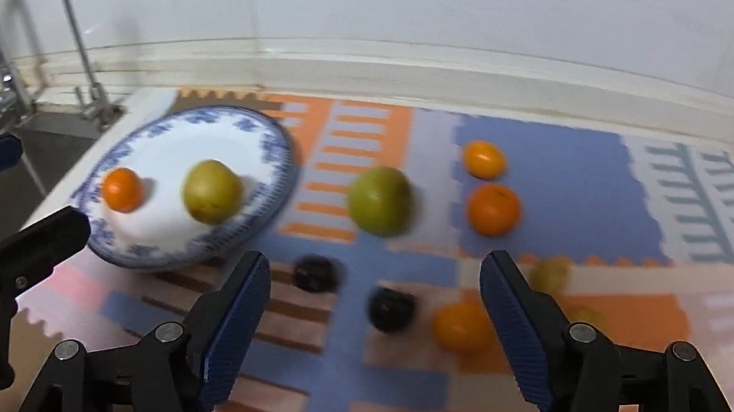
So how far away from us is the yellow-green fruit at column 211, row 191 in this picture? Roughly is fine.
Somewhere near 26 centimetres.
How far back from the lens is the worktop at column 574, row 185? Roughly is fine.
The camera is 31 centimetres from the worktop at column 574, row 185.
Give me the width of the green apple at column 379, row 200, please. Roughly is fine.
I'd say 5 centimetres.
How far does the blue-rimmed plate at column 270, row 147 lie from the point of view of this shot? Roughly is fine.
About 35 centimetres.
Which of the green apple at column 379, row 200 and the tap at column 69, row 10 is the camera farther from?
Looks like the tap.
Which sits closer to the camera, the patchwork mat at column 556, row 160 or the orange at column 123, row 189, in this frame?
Pretty sure it's the orange.
